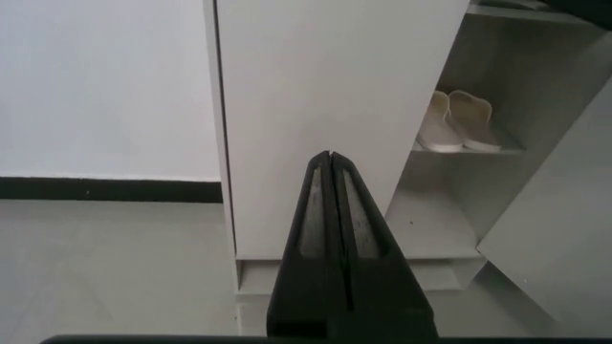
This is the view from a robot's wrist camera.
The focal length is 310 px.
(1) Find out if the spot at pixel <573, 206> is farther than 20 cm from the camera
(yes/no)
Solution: yes
